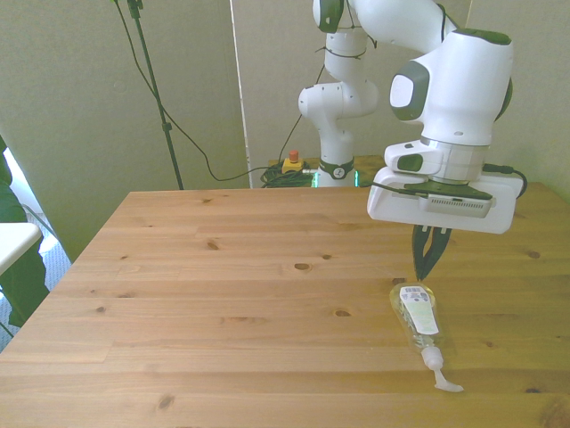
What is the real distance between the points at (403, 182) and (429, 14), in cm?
32.0
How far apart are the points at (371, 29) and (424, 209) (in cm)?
36.0
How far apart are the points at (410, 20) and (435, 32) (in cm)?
4.8
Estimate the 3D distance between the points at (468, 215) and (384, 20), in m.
0.370
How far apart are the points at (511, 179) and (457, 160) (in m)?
0.101
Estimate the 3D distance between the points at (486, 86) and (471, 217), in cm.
17.6
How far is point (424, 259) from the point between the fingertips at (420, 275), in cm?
3.9
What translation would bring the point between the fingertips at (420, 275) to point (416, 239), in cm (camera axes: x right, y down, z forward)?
-1.5, -6.0, -2.1
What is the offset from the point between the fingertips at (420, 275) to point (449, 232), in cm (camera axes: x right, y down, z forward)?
2.4, -7.2, -4.6
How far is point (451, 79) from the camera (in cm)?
42.2
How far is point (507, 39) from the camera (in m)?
0.404
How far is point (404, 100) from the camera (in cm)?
49.3
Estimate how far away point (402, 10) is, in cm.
59.7
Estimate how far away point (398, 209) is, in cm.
50.6
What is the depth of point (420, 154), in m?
0.457
